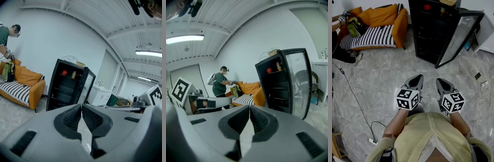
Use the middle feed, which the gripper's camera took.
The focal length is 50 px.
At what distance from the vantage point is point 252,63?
136.4 centimetres

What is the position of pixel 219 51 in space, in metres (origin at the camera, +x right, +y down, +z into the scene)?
(-1.589, -1.682, 2.323)

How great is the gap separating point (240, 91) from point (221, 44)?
8.114 ft

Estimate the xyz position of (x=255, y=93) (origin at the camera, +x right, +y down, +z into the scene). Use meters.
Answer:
(0.178, 0.259, 0.969)

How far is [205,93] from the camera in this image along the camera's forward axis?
2137 millimetres

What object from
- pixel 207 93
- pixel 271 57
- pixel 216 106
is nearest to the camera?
pixel 216 106

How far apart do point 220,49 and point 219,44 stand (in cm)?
23.9

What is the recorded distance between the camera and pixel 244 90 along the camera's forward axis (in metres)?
1.542

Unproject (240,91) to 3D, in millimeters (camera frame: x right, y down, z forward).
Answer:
(-214, 351, 1577)

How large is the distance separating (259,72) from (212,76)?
133.1 cm

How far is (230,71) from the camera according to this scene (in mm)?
2120

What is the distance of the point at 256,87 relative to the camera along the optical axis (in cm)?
131.7

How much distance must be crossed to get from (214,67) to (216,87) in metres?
2.165

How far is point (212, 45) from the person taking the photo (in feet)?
5.968

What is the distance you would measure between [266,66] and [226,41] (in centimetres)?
240.5

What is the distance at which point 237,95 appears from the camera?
1.512 metres

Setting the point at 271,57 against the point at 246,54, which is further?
the point at 246,54

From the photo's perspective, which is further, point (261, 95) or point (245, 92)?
point (245, 92)

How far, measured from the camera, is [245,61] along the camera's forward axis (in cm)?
151.7

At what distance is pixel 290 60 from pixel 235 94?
5.327 ft

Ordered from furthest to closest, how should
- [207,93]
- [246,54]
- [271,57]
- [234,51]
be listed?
1. [207,93]
2. [234,51]
3. [246,54]
4. [271,57]

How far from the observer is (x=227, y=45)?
1.822m

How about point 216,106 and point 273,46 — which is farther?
point 273,46
